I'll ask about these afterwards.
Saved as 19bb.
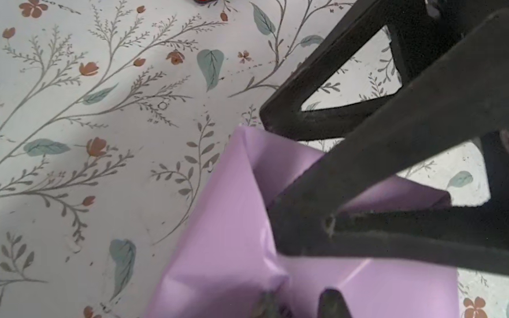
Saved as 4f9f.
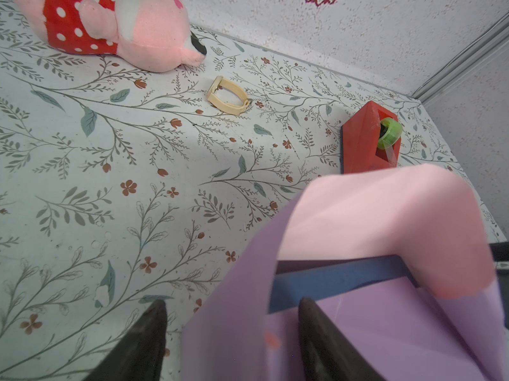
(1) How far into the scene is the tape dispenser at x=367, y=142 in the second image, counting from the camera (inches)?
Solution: 13.4 inches
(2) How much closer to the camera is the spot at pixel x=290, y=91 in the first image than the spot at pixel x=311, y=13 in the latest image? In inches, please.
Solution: 12.5 inches
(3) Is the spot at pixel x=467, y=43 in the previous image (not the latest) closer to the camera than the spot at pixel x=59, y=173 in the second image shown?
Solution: yes
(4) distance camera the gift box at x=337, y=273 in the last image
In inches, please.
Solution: 4.8 inches
